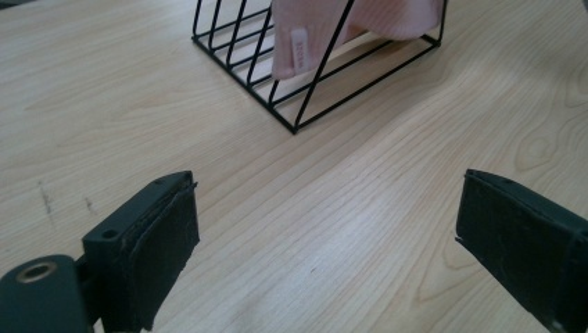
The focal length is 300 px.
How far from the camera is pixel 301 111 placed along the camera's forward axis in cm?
21.5

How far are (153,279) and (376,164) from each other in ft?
0.560

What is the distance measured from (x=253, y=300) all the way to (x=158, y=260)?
0.322 ft

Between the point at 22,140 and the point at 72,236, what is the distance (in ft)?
0.324

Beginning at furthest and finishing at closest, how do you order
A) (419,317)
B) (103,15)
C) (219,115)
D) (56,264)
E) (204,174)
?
(103,15), (219,115), (204,174), (419,317), (56,264)

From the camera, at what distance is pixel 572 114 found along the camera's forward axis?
9.68 inches

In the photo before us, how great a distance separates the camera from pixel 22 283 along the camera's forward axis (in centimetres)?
5.6

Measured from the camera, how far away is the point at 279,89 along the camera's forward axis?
0.838ft

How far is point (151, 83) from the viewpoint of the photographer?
0.257m

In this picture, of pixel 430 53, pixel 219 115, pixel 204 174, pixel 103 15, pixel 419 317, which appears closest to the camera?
pixel 419 317

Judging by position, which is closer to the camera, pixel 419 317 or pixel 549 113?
pixel 419 317

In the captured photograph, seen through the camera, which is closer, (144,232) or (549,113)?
(144,232)

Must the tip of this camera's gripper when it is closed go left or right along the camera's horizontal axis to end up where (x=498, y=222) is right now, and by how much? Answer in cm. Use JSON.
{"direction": "right", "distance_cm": 4.1}

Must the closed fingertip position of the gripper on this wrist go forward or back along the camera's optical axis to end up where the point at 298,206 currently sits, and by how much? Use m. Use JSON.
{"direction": "forward", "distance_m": 0.079}

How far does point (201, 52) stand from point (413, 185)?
22.4cm

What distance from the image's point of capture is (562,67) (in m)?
0.283

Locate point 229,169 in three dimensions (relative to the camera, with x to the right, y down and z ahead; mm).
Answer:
(-44, 3, 207)

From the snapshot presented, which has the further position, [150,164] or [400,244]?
[150,164]

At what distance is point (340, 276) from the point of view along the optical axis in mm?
166

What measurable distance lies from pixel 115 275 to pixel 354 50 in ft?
0.931

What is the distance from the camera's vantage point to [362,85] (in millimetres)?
262

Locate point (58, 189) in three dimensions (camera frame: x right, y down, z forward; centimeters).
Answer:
(-15.3, 1.5, 19.4)

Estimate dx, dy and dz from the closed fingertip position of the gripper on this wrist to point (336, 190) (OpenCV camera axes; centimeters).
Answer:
(1.8, 1.0, 8.6)

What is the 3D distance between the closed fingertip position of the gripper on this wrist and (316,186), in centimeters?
8.8

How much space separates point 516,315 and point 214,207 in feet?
0.584

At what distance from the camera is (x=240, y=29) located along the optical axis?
30.7 centimetres

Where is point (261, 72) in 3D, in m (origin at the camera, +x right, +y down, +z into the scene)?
(-0.028, -0.083, 0.267)
